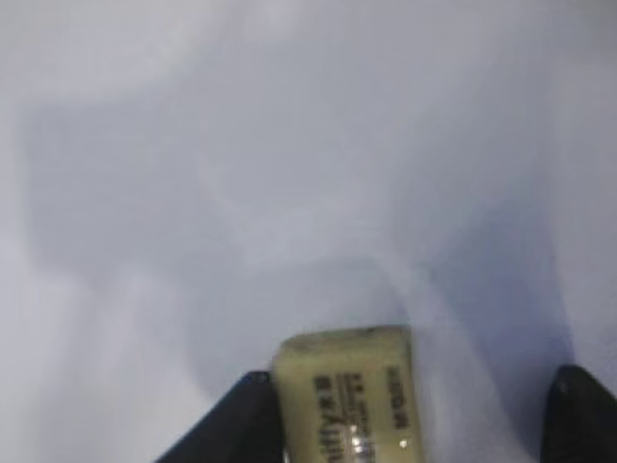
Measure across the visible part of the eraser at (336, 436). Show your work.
Actual span ≈ 2.2 cm
Opposite edges: (286, 442), (419, 427)
Apparent span = √((419 - 286)² + (442 - 427)²) = 134 px
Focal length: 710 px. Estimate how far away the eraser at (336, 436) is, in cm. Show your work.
Distance = focal length × actual span / apparent span = 710 × 2.2 / 134 = 11.7 cm
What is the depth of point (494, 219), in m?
0.115
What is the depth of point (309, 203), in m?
0.117
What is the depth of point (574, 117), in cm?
11.0
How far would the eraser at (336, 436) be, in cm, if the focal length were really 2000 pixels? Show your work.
Distance = focal length × actual span / apparent span = 2000 × 2.2 / 134 = 32.8 cm
